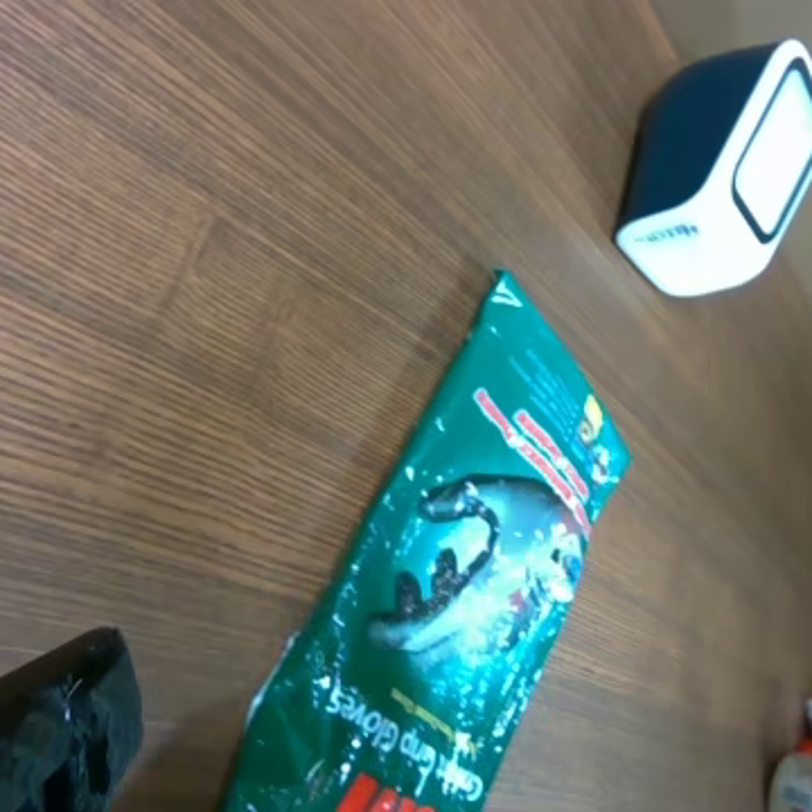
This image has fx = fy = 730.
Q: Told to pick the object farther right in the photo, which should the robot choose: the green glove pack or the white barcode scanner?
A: the white barcode scanner
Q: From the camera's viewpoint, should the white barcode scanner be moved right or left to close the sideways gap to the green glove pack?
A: left
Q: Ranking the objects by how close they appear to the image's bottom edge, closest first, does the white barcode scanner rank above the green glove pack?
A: no
